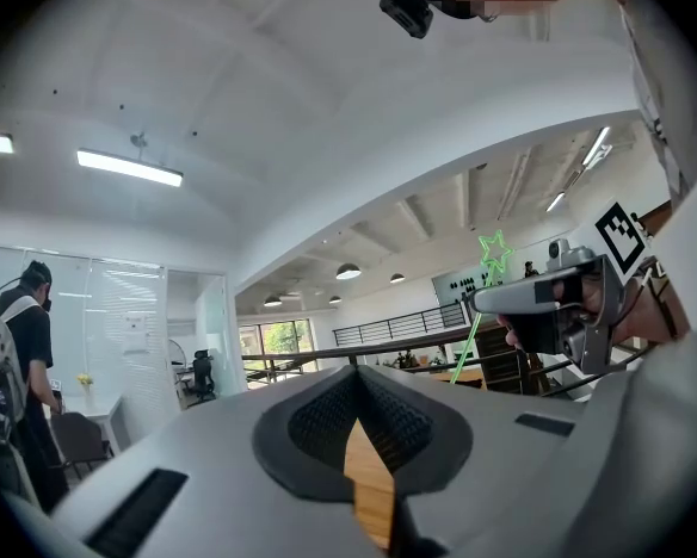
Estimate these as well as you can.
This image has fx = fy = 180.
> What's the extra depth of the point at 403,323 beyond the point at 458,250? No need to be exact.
1.3 m
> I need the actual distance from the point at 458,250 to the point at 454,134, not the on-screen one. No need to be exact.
6.1 m
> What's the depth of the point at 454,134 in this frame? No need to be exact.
1.1 m
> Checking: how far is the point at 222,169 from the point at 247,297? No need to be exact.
4.2 m
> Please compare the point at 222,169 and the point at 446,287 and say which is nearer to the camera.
the point at 222,169
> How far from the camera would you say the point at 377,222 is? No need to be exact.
4.9 m
